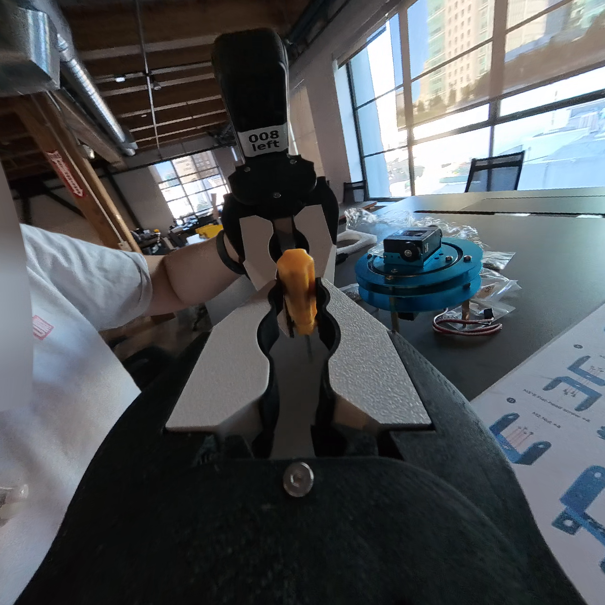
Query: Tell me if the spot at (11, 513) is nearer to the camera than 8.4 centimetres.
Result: No
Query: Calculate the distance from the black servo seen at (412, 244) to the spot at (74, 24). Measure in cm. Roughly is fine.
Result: Approx. 478 centimetres
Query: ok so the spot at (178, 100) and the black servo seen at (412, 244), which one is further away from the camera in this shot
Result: The spot at (178, 100)
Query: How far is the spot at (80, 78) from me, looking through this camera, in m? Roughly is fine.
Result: Approx. 2.81 metres
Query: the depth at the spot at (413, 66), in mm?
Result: Approx. 3452 millimetres
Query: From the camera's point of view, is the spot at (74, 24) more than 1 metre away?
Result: Yes
